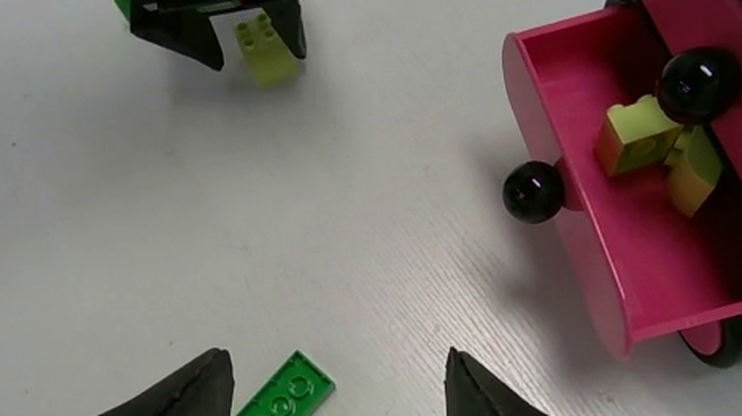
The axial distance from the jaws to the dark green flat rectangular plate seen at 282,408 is 103 millimetres.
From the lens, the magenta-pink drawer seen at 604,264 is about 268 millimetres away.
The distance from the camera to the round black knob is 297 millimetres.
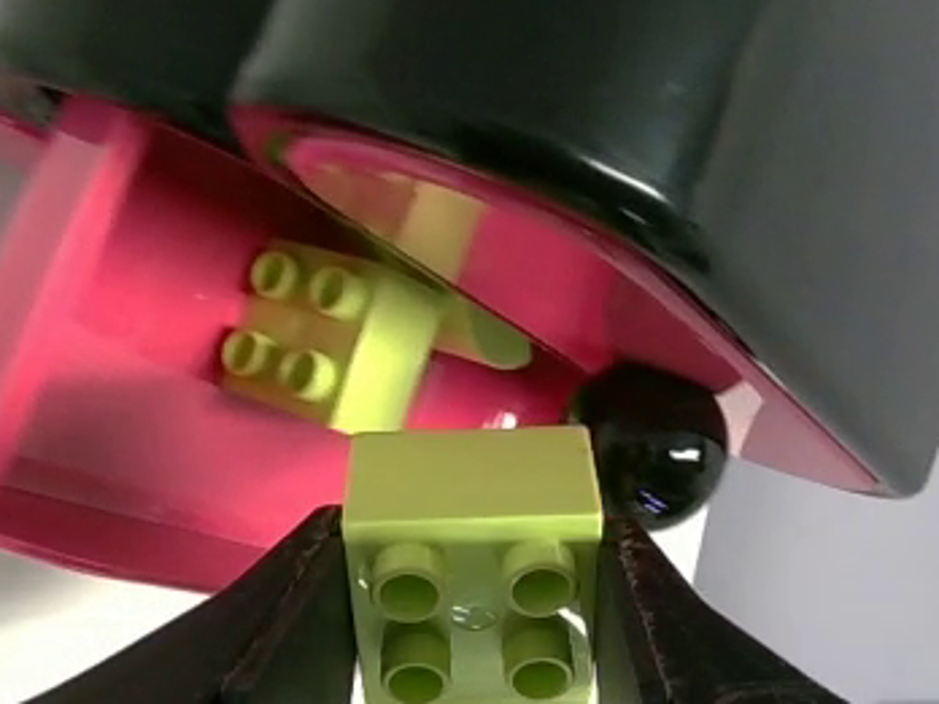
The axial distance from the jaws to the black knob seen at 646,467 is 25 millimetres.
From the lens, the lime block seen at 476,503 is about 134 millimetres away.
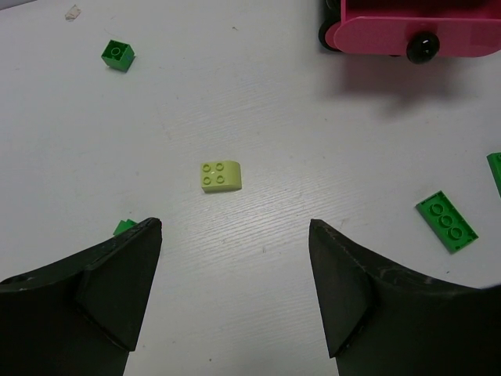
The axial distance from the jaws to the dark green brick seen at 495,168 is 171 millimetres.
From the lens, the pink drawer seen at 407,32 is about 315 millimetres away.
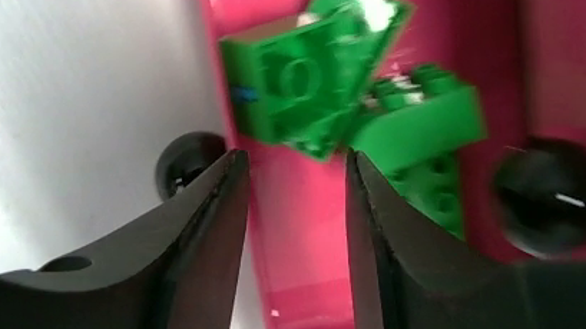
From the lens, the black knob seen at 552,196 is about 130 millimetres away.
